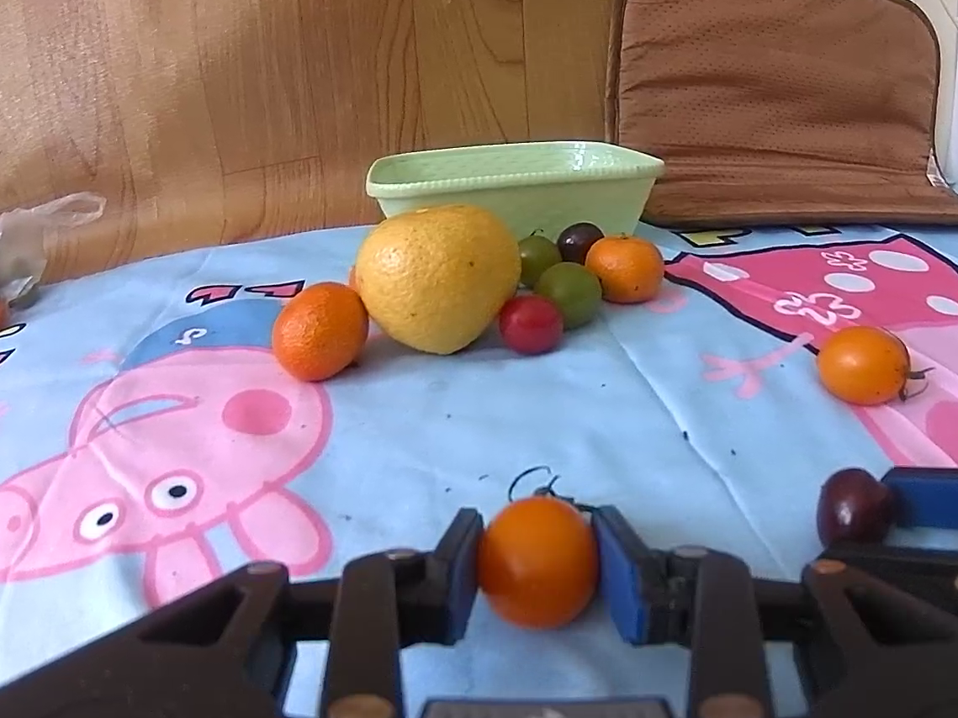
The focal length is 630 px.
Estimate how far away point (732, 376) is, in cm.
23.4
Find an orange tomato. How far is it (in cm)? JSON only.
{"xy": [537, 562], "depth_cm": 13.5}
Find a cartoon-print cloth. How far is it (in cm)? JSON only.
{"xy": [447, 424], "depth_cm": 21.5}
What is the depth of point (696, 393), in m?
0.225
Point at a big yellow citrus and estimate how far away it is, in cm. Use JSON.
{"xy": [438, 276], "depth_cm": 22.7}
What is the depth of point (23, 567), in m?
0.146
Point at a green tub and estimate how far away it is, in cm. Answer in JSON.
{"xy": [514, 189], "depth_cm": 31.5}
